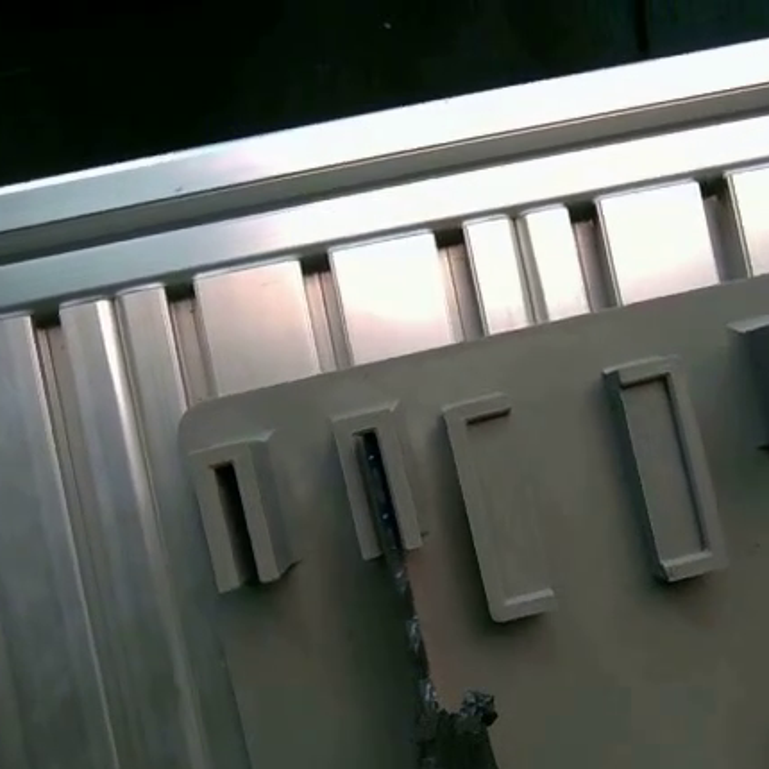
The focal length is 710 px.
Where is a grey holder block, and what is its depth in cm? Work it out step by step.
Location: (678, 514)
Edge pixels: (642, 362), (693, 574)
Size in pixels = √((693 − 642)² + (574 − 362)²) = 218 px
Physical size ≈ 5.8 cm
Distance from the camera = focal length × physical size ÷ size in pixels = 710 × 5.8 ÷ 218 = 18.9 cm
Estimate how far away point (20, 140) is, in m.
0.988
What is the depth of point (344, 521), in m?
0.198
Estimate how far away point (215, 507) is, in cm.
17.3
